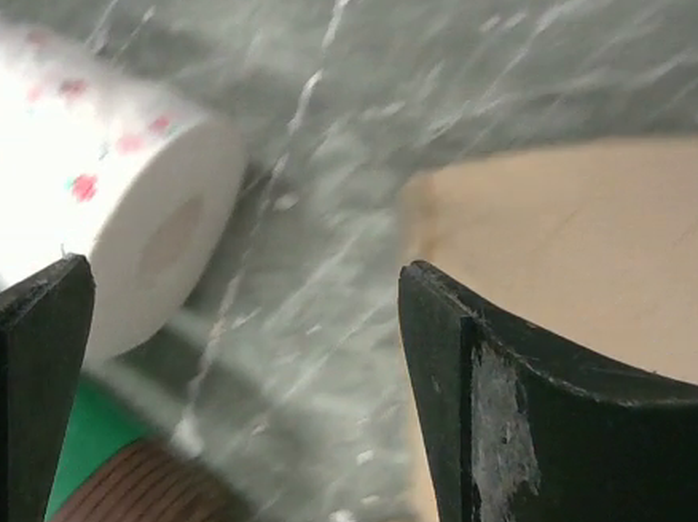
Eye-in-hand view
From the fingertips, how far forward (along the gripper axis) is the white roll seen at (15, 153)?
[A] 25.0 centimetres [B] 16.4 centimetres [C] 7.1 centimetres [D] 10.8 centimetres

C

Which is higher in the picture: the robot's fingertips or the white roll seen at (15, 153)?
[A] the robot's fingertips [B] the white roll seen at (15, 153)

B

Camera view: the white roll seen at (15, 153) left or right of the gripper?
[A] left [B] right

A

